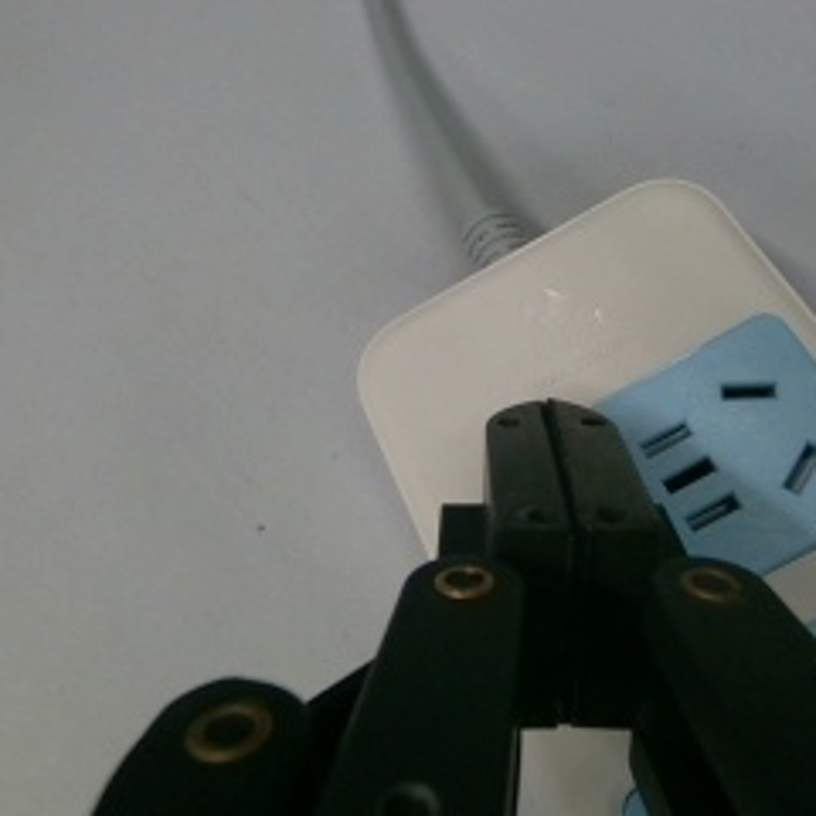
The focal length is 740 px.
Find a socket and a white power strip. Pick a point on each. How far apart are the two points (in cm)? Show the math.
Socket: at (763, 464), depth ≈ 10.6 cm
White power strip: at (647, 277), depth ≈ 12.1 cm
Difference in the image plane ≈ 3.2 cm
Depth difference = 12.1 - 10.6 = 1.5 cm
Distance = √(difference in the image plane² + depth difference²) = √(3.2² + 1.5²) = 3.5 cm
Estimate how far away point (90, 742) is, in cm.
14.9
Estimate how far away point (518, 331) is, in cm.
12.4
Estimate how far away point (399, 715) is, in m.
0.055
